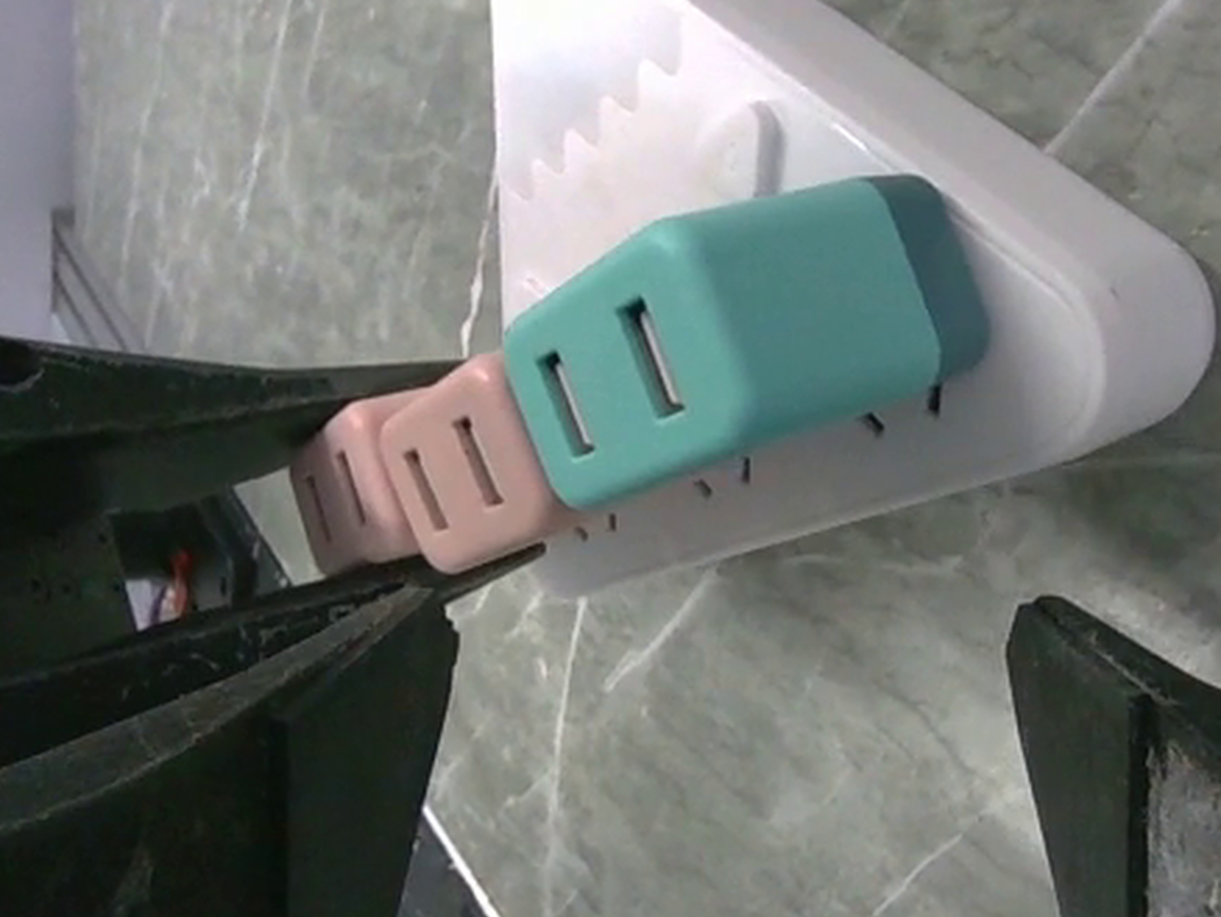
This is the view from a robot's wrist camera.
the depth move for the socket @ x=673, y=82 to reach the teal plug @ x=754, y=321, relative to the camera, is closer
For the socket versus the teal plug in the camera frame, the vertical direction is up.
